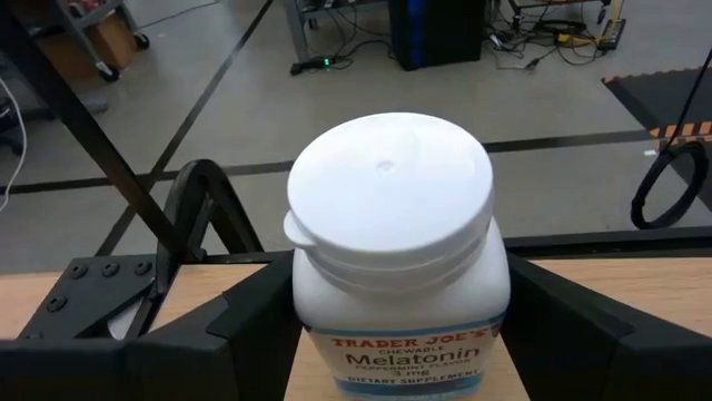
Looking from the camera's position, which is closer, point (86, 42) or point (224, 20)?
point (86, 42)

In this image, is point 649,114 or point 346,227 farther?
point 649,114

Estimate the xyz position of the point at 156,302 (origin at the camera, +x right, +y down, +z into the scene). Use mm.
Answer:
(-103, 50, 183)

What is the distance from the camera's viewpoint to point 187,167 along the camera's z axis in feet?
0.69

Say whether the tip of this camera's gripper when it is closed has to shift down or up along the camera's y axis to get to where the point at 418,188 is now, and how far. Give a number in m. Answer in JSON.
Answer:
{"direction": "up", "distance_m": 0.022}

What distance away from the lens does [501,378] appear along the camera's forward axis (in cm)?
11.5

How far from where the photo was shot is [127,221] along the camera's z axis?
5.106 feet

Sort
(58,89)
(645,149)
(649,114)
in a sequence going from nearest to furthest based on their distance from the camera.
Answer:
1. (58,89)
2. (645,149)
3. (649,114)

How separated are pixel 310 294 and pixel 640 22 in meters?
2.81

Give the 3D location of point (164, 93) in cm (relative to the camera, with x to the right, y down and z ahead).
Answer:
(-128.6, -73.4, 236.2)

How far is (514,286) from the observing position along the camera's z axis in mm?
86

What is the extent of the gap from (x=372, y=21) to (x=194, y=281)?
2.80 metres

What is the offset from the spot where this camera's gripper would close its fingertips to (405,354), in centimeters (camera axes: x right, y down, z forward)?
(0.1, 1.8, -2.1)

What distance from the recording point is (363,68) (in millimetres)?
2186

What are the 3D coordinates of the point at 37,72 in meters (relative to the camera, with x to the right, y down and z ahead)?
(-0.092, -0.037, 0.102)

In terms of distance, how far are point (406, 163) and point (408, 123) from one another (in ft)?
0.04

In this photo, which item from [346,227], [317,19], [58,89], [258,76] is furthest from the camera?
[317,19]

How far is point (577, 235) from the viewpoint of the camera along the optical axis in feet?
0.58

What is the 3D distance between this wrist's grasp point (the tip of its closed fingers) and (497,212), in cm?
126.5

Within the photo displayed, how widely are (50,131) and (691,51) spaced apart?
3.61m

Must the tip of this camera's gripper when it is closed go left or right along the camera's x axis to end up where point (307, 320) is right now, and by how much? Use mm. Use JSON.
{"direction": "left", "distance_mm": 22}

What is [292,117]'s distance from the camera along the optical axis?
192.4 centimetres

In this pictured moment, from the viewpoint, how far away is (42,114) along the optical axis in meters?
2.30

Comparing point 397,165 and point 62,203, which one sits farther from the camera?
point 62,203

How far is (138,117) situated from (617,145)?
2.51 m

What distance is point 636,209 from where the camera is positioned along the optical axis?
1.04 metres

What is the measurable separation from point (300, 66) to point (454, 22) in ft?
3.17
